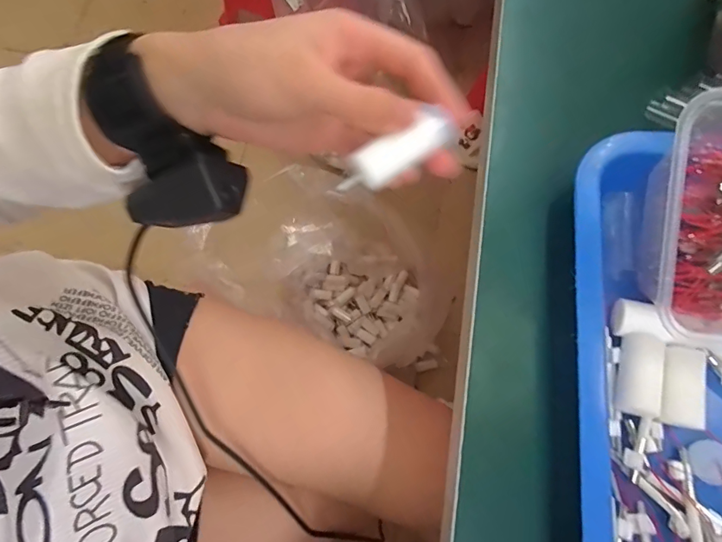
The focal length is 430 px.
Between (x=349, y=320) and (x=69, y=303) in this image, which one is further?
(x=349, y=320)

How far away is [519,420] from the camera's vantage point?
258 mm

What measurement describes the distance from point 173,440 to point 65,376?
0.324ft

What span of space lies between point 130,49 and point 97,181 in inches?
2.80

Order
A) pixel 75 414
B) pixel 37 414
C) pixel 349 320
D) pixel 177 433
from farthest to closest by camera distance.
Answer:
pixel 349 320
pixel 177 433
pixel 75 414
pixel 37 414

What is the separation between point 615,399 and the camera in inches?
9.16

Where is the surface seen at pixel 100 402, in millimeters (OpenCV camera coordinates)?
(-183, 92, 302)

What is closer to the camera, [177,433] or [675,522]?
[675,522]

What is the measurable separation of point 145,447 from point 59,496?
56mm

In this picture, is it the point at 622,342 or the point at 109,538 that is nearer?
the point at 622,342

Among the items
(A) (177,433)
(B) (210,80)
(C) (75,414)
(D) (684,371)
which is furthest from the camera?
(A) (177,433)

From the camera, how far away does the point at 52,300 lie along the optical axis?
352mm

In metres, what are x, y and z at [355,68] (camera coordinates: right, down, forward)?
(-0.003, -0.099, 0.211)

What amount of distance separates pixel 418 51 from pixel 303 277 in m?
0.74

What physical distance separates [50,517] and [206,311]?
0.20 m

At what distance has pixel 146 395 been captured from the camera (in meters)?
0.34

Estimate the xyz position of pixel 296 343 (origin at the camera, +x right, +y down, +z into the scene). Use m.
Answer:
(-0.058, 0.064, 0.383)

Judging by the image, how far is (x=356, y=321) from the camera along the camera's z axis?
0.94 metres

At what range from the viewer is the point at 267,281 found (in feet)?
2.45

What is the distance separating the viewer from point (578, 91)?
0.43 m

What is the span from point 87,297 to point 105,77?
0.22 metres

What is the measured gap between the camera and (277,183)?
665mm

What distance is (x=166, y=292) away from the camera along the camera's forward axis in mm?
445
